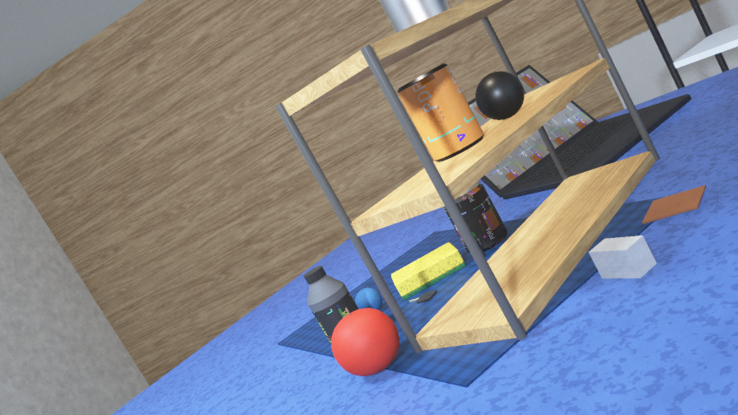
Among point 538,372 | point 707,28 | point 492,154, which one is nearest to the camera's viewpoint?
point 538,372

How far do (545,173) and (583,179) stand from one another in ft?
0.677

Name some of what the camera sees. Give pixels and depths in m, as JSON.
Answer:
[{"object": "can", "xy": [441, 114], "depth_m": 0.825}, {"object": "key", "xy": [424, 297], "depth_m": 0.964}, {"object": "tile", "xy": [674, 204], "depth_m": 0.796}, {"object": "block", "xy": [623, 258], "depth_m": 0.680}]

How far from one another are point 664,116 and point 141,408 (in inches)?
44.49

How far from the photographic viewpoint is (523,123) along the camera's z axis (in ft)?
2.610

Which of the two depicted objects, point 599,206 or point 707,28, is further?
point 707,28

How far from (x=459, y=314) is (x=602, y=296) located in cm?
17.6

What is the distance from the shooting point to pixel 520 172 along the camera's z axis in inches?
52.51

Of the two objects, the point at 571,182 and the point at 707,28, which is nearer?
the point at 571,182

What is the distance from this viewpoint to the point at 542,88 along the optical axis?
3.410 feet

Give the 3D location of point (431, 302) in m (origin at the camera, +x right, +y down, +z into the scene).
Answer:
(0.089, 0.136, 0.938)

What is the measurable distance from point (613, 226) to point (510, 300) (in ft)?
0.655

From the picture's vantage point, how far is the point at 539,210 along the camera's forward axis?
3.347 ft

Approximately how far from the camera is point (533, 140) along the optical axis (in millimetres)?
1390

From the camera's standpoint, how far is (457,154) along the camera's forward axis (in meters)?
0.837

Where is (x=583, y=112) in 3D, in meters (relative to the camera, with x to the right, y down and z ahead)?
(0.480, -0.213, 1.466)

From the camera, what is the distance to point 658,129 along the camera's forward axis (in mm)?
1181

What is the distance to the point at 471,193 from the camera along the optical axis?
101.5 centimetres
